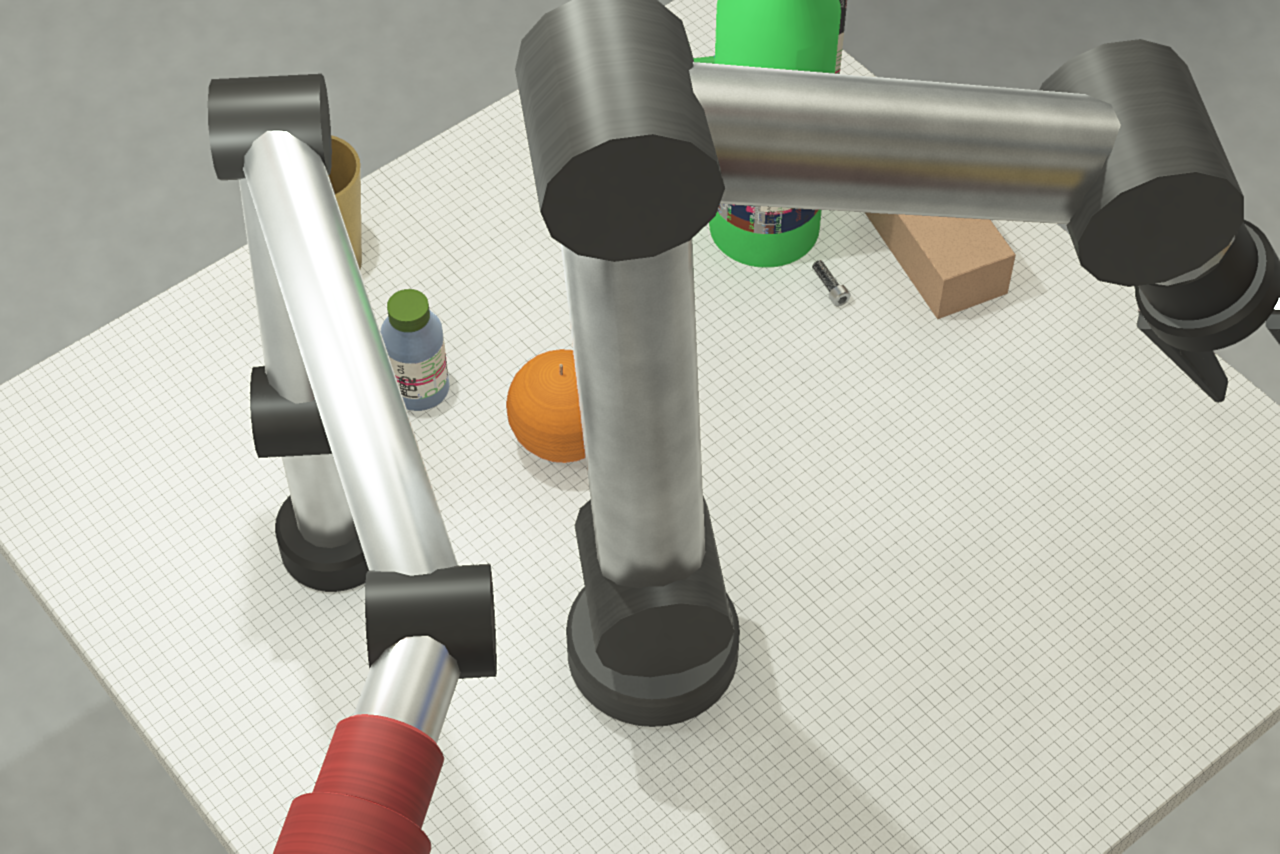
the bolt at (831, 284) camera distance ... 1.68 m
sensor-to-bottle at (416, 349) distance ... 1.57 m
spatial distance the spot at pixel (665, 320) to the spot at pixel (575, 459) ... 0.42 m
range to the spot at pixel (575, 459) ... 1.57 m
